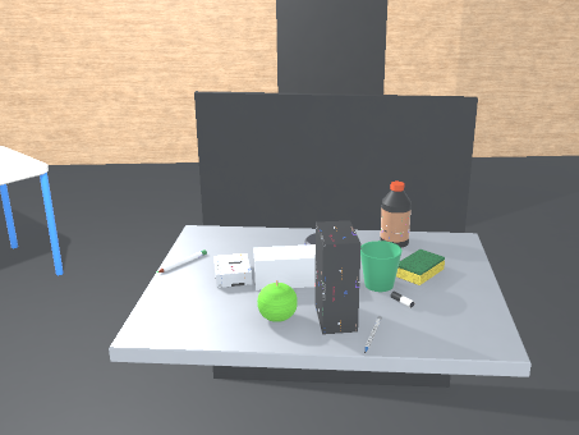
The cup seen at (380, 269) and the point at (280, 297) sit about 0.22 meters from each other.
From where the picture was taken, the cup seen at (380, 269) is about 1.23 meters away.
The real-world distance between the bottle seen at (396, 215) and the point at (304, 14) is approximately 1.27 meters.
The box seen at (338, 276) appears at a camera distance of 1.08 meters.
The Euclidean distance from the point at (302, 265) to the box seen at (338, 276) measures 0.19 meters.
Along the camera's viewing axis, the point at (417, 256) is 1.33 meters out.
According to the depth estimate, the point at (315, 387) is 1.95 meters from the camera.
